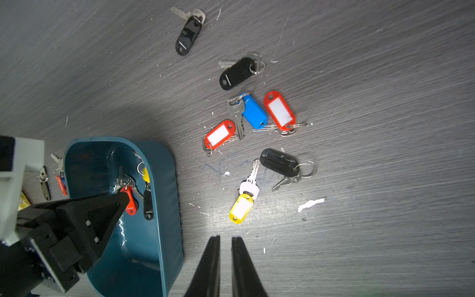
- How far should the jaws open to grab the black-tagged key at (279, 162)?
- 2.4 cm
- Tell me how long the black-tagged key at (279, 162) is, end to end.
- 5.0 cm
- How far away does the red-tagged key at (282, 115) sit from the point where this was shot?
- 19.8 cm
